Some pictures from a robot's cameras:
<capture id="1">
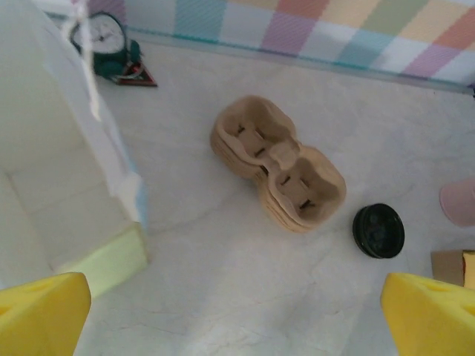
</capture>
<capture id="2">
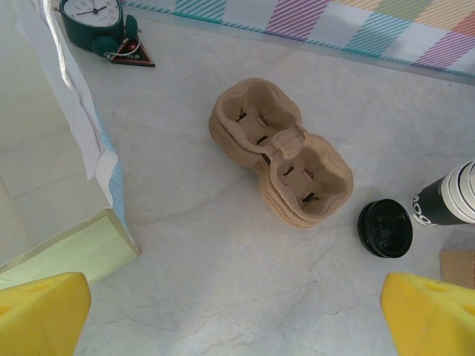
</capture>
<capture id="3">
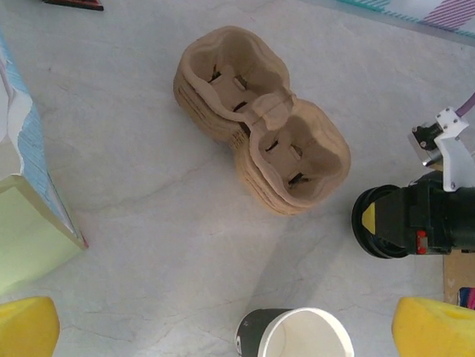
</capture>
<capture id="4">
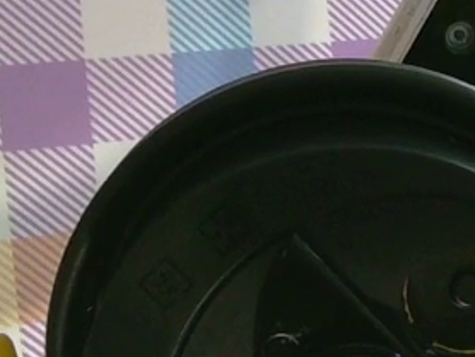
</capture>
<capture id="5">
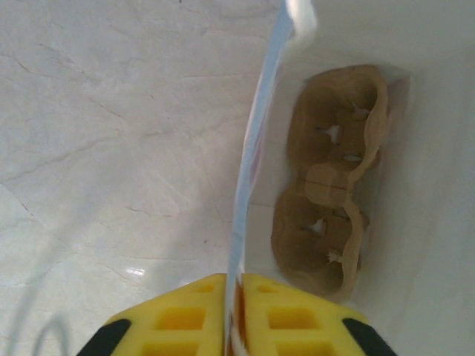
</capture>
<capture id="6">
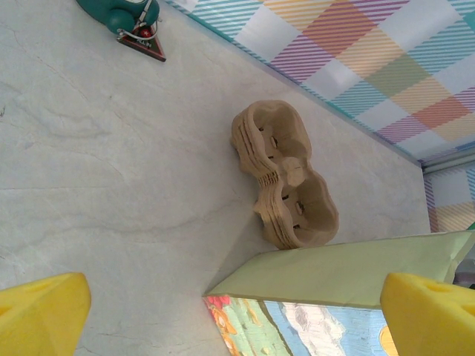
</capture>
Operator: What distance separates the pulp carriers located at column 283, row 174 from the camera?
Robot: It's roughly 39.1 centimeters from the lens.
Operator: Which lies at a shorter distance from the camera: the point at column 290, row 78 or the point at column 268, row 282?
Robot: The point at column 268, row 282, I think.
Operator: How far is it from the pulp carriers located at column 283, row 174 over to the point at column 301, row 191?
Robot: Approximately 6.3 centimeters.
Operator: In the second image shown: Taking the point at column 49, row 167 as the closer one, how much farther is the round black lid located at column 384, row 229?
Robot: It's 7.2 centimeters farther away.
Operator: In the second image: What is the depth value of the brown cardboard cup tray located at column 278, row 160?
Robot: Roughly 37.0 centimeters.
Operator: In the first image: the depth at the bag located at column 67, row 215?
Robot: The camera is 40.3 centimeters from the bag located at column 67, row 215.
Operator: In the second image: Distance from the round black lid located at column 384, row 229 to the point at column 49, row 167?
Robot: 50.1 centimeters
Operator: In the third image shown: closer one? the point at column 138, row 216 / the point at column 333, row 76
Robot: The point at column 138, row 216, it seems.
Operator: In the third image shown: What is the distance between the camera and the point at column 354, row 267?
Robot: The camera is 44.6 centimeters from the point at column 354, row 267.
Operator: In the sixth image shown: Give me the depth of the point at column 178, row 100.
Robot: 42.7 centimeters from the camera.
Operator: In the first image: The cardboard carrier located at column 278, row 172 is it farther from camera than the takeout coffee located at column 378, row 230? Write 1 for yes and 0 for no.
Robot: 0
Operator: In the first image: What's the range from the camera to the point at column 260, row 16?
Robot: Depth: 53.4 centimeters.
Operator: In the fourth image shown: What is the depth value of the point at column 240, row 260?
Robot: 9.1 centimeters.
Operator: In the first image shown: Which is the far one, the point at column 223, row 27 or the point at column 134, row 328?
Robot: The point at column 223, row 27 is the farther one.
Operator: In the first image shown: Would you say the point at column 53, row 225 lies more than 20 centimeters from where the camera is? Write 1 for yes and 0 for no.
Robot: 1
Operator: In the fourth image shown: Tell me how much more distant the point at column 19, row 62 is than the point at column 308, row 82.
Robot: Roughly 61.2 centimeters.
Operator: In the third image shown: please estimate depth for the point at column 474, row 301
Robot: Looks like 43.9 centimeters.
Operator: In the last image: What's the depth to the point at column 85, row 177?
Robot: The camera is 32.8 centimeters from the point at column 85, row 177.
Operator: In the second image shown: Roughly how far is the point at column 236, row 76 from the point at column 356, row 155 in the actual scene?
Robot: Approximately 25.4 centimeters.
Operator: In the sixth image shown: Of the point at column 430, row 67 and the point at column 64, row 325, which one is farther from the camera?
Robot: The point at column 430, row 67 is the more distant one.
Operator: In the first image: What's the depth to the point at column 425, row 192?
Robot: About 57.0 centimeters.
